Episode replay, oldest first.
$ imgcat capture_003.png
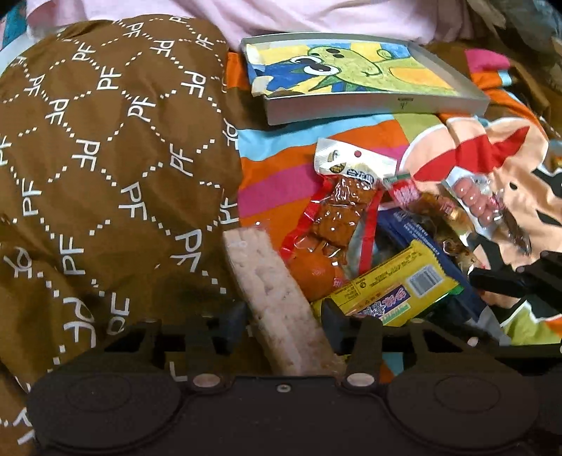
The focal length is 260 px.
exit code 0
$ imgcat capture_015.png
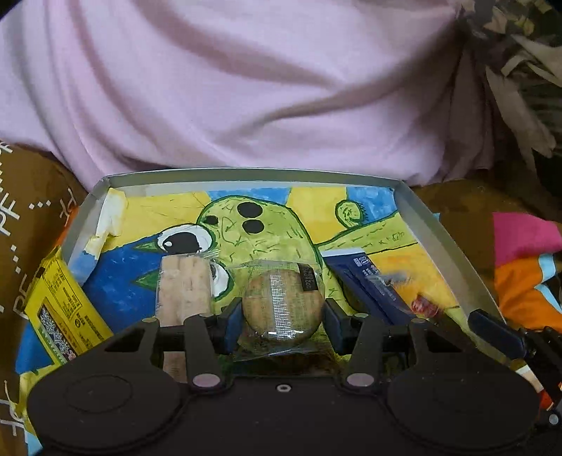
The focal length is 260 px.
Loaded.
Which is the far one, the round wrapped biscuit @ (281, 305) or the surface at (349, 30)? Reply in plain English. Between the round wrapped biscuit @ (281, 305) and the surface at (349, 30), the one lying at greater depth is the surface at (349, 30).
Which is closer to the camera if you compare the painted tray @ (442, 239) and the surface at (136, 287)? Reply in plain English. The nearer to the camera, of the painted tray @ (442, 239) and the surface at (136, 287), is the surface at (136, 287).
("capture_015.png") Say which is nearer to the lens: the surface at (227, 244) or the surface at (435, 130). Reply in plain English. Between the surface at (227, 244) and the surface at (435, 130), the one that comes first in depth is the surface at (227, 244).
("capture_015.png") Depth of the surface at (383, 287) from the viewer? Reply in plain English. The surface at (383, 287) appears at a camera distance of 19.2 centimeters.
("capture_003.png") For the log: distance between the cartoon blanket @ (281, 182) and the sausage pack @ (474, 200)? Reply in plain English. The distance separating the cartoon blanket @ (281, 182) and the sausage pack @ (474, 200) is roughly 22.4 centimeters.
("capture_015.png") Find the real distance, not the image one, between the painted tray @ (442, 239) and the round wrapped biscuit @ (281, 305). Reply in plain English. Between the painted tray @ (442, 239) and the round wrapped biscuit @ (281, 305), the distance is 20.0 centimeters.
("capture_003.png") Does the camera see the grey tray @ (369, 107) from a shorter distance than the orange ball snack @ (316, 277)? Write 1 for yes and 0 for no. 0
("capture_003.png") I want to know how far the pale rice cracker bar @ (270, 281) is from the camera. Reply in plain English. Relative to the camera, the pale rice cracker bar @ (270, 281) sits at a depth of 16.6 centimeters.
